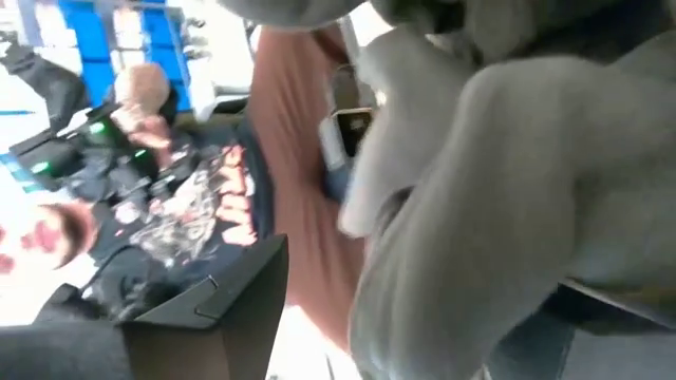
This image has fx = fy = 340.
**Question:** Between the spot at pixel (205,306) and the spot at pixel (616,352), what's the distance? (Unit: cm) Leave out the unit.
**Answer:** 6.7

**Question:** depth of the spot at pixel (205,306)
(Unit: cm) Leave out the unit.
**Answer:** 6.1

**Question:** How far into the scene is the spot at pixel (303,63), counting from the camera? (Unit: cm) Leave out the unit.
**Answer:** 68.2

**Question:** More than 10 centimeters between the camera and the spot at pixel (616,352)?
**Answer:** Nope.

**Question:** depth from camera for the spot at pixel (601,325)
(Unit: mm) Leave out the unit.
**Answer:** 57

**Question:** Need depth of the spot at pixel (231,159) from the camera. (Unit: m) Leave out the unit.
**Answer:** 0.772

